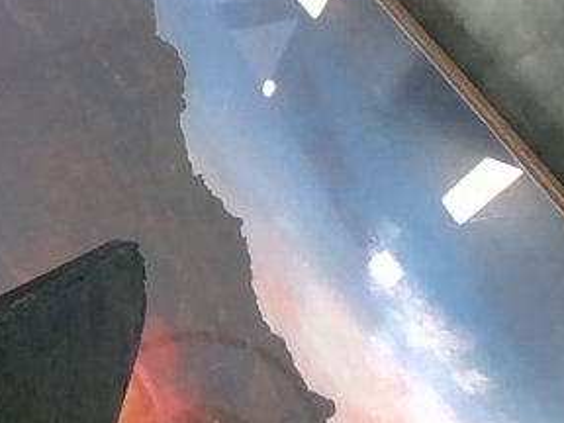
- I want to know how far the point at (228, 46) is from the camera. Measure in mm.
- 201 millimeters
- What is the Euclidean distance between the point at (44, 257) and the point at (85, 187) in mm?
- 43 millimeters
- what is distance of the point at (85, 187) to the camera
Measure in mm.
- 264 millimeters
- What's the z-distance of the point at (44, 257) from the camera in mm?
- 296 millimeters
- I want to know how far the point at (267, 220) is from the camera. Measure in mm.
- 214 millimeters
- Tell me how far into the scene the point at (543, 126) sits, measured from the camera. Measure in mm.
- 155 millimeters
